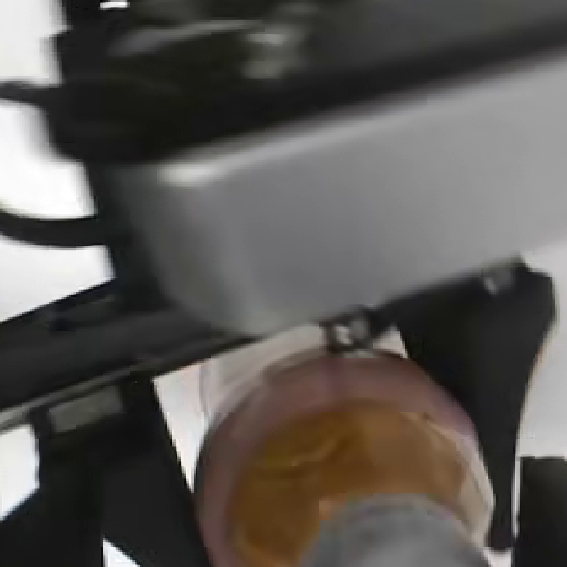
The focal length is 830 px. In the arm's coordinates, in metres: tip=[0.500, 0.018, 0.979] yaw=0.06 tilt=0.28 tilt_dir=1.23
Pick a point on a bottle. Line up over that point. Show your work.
Bottle: at (319, 469)
Spot straight below the gripper: (315, 527)
Gap right in the picture ≈ 0.003 m
Gap up in the picture ≈ 0.002 m
Picture right, in the arm's axes = (cos(yaw), sin(yaw)) = (cos(0.06), sin(0.06)) = (0.998, 0.060)
Picture up, in the arm's axes = (-sin(yaw), cos(yaw)) = (-0.060, 0.998)
Move = gap right × picture right + gap up × picture up = 0.003 × (0.998, 0.060) + 0.002 × (-0.060, 0.998) = (0.003, 0.002) m
Target = tip + move = (0.500, 0.018) + (0.003, 0.002) = (0.503, 0.020) m
Distance to move = √(0.003² + 0.002²) = 0.004 m
Lined up before the move (within 0.02 m)? 0.004 < 0.02, so yes
